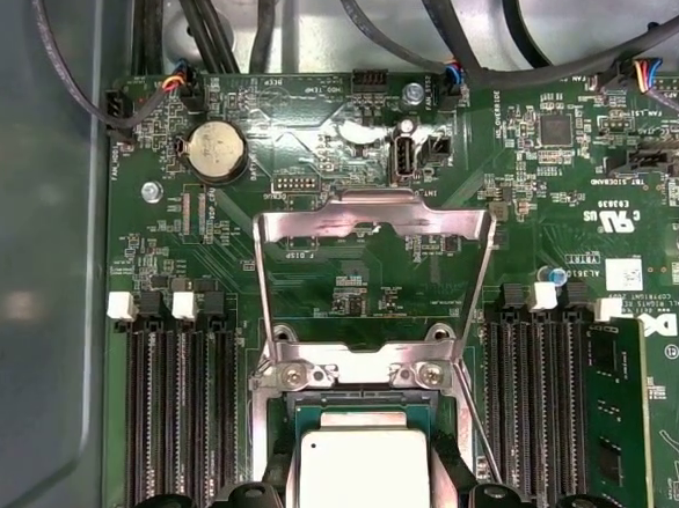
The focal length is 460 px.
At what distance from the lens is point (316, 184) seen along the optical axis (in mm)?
165

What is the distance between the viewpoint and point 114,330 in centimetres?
15.6

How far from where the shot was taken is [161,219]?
163 millimetres

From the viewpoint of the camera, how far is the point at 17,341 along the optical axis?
0.118 m

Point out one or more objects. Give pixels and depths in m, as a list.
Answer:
- cpu cover [374,213]: 0.114 m
- motherboard [189,277]: 0.161 m

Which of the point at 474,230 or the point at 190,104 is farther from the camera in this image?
the point at 190,104

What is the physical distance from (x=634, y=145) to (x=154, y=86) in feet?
0.579

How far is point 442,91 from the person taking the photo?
6.24 inches

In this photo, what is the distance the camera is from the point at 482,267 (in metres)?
0.120

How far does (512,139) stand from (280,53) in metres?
0.096

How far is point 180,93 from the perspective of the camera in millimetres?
155

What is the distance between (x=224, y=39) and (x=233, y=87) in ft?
0.093

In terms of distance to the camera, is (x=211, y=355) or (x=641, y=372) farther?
(x=211, y=355)

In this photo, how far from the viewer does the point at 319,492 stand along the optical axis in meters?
0.146

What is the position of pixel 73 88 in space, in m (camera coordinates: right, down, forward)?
(-0.079, -0.049, 0.133)

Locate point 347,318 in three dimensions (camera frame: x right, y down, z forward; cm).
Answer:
(0.3, 2.3, 16.1)

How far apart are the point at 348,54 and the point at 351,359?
119mm
